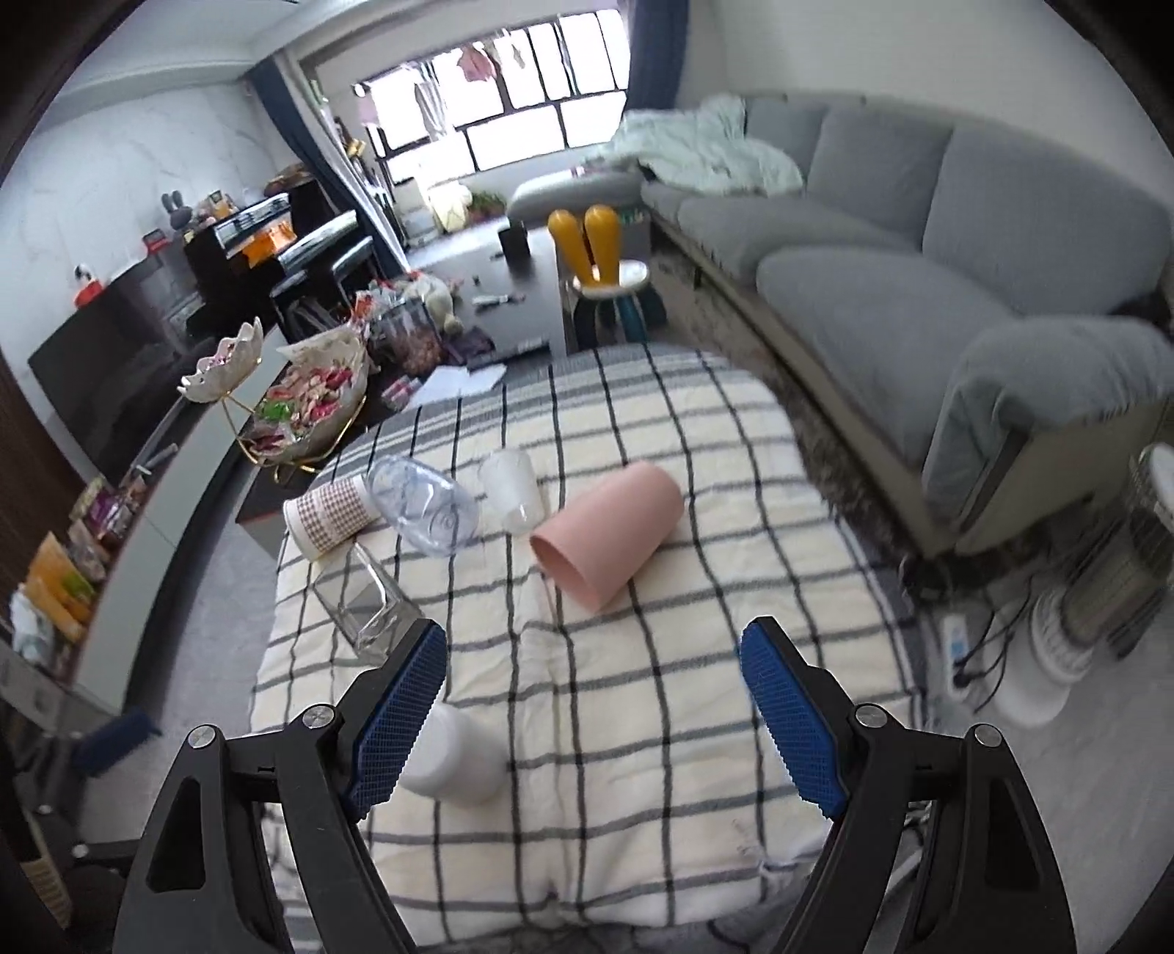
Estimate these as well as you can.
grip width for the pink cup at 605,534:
66 millimeters
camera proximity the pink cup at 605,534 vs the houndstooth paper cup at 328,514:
The pink cup
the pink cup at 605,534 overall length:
119 millimeters
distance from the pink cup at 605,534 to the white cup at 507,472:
130 millimeters
